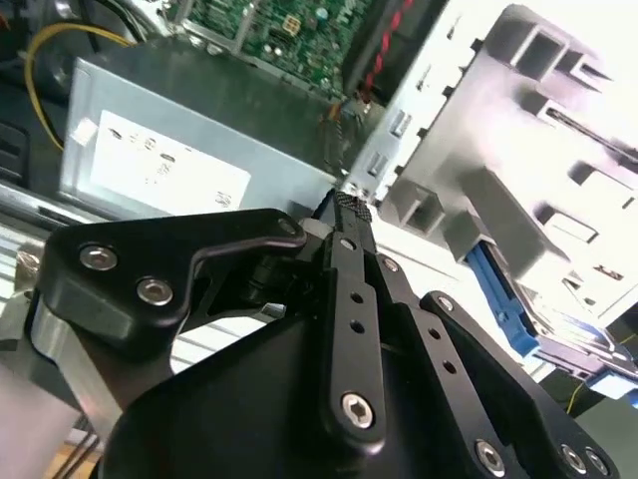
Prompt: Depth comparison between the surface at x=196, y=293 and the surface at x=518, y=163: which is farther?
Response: surface at x=518, y=163

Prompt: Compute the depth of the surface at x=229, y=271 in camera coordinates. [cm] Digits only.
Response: 10.5

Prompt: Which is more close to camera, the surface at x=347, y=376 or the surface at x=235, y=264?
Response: surface at x=347, y=376

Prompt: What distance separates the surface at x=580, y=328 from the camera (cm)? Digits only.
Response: 29.8

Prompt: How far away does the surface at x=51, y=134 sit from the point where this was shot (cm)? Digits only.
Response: 27.7

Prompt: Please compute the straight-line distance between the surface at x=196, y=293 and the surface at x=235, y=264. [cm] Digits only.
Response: 1.2

